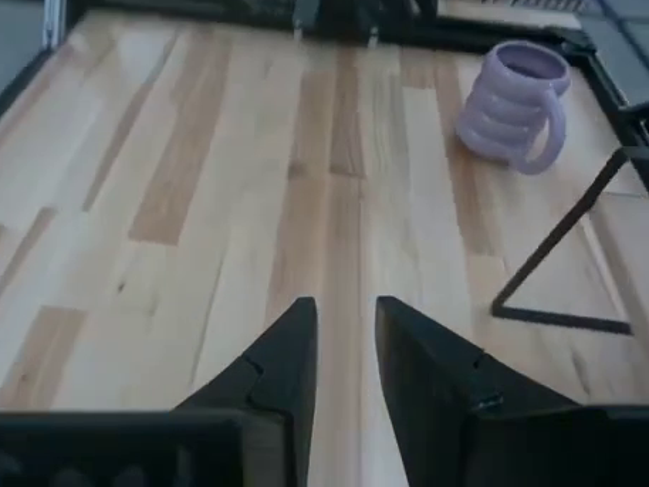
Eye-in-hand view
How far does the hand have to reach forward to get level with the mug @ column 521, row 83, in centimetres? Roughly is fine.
Roughly 37 cm.
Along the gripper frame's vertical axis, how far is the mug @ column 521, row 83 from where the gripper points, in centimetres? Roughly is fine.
You'd move 4 cm up.
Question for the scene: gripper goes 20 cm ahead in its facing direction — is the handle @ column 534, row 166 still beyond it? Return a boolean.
true
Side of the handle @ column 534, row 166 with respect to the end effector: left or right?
It's right for the handle @ column 534, row 166.
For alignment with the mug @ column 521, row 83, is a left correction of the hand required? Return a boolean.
false
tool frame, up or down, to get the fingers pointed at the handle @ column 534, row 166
The gripper should go down.
